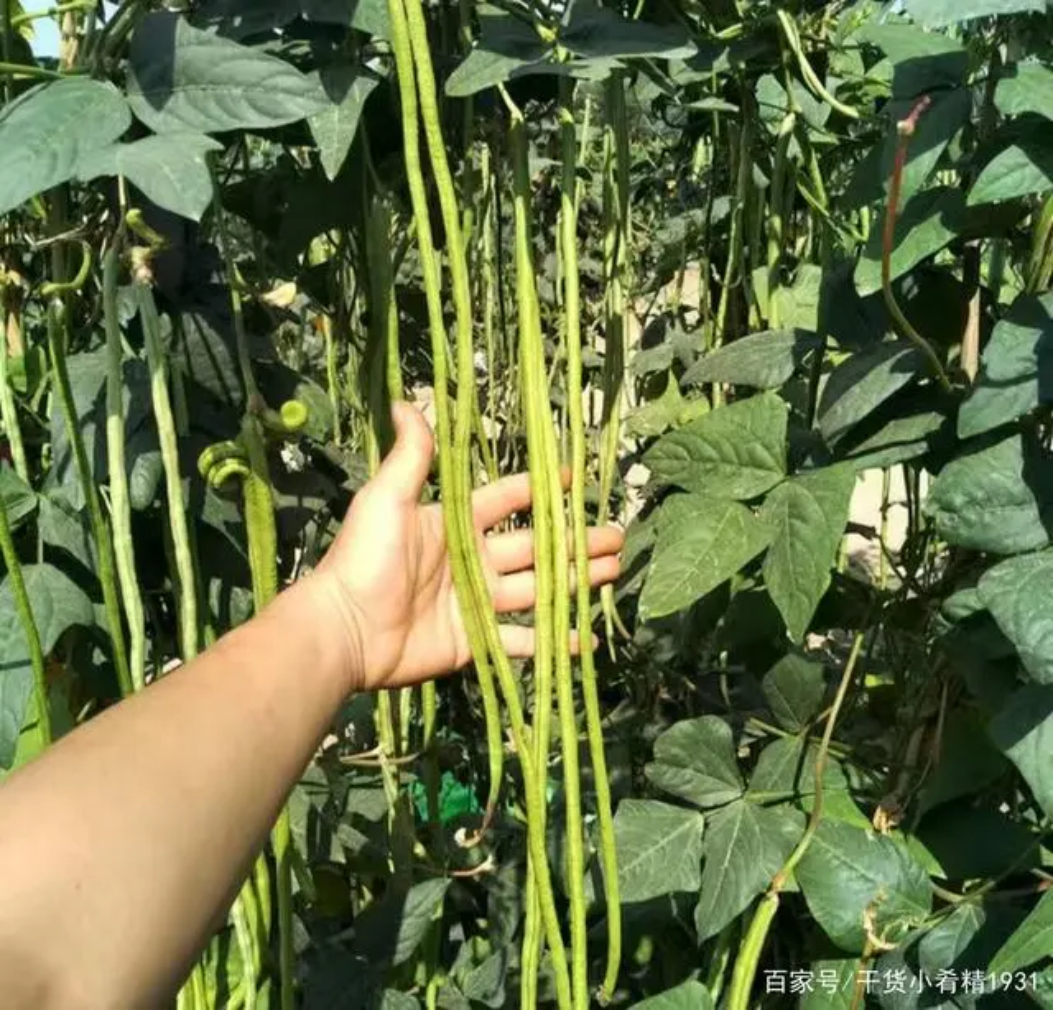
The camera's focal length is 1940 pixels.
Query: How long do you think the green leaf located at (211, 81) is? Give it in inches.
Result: 4.9 inches
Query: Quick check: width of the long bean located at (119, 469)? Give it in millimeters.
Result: 11 millimeters
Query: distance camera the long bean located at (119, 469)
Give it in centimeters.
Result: 126.7 centimeters
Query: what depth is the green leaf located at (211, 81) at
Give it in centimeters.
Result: 121.1 centimeters
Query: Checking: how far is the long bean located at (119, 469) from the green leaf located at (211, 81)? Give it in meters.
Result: 0.258 meters
